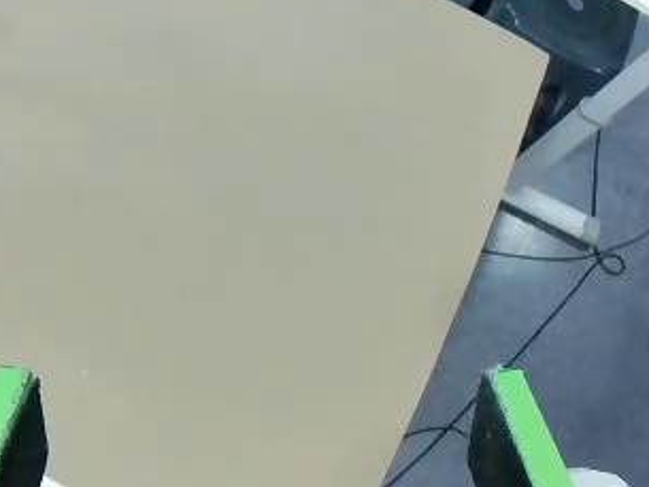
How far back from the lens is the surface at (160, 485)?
It's roughly 62.5 centimeters from the lens.
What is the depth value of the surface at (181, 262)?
It's roughly 67.2 centimeters from the lens.
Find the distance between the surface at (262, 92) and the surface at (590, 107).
It's about 71.0 centimeters.
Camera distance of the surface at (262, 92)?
Its depth is about 72.2 centimeters.
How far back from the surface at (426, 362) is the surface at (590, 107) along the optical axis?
Close to 52.8 centimeters.
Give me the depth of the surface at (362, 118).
It's 73.4 centimeters away.
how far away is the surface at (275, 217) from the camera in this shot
That's 69.6 centimeters.
